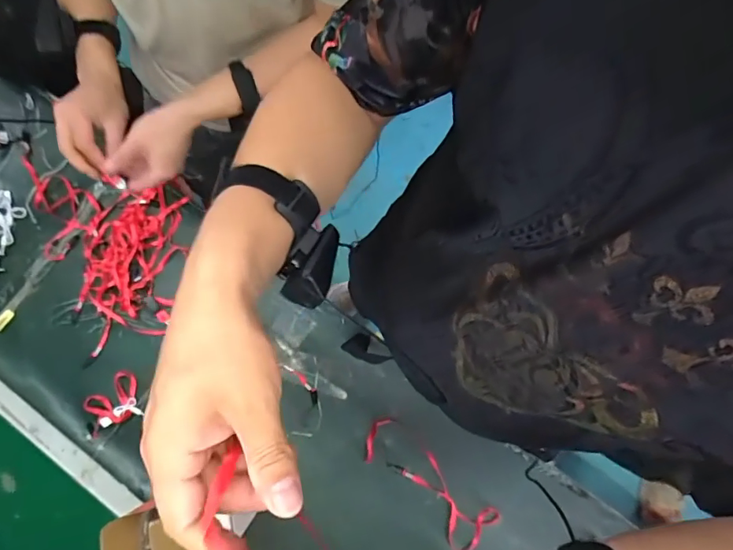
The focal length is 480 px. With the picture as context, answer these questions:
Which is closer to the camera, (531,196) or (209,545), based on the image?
(209,545)

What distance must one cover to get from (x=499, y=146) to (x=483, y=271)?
0.329 ft

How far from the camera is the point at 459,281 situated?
1.222 ft

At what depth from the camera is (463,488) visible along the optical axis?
72.8cm

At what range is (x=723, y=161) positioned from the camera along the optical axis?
7.74 inches

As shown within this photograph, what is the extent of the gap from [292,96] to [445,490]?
2.003 ft

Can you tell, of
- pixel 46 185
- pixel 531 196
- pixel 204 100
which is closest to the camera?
pixel 531 196

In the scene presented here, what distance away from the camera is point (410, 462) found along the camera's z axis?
731 mm

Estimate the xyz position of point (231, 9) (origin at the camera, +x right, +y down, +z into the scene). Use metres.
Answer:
(-0.151, -0.294, 0.521)

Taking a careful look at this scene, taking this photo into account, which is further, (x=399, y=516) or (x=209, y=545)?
(x=399, y=516)

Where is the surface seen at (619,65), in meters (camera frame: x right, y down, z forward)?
(0.105, -0.087, 0.208)

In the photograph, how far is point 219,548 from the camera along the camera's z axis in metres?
0.240

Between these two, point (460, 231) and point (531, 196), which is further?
point (460, 231)

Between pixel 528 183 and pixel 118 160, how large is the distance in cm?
50.1

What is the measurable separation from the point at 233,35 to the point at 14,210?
19.91 inches

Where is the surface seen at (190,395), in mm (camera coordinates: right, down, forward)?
(-90, 61, 239)

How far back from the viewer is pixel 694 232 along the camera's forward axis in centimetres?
21.7

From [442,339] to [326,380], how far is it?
0.379m

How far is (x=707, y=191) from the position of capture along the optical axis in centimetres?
20.6

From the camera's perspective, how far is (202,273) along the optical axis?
0.259 meters

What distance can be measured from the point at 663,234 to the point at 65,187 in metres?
0.860

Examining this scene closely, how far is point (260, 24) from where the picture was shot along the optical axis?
0.558 meters

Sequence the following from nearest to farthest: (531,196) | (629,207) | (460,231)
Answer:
(629,207) → (531,196) → (460,231)
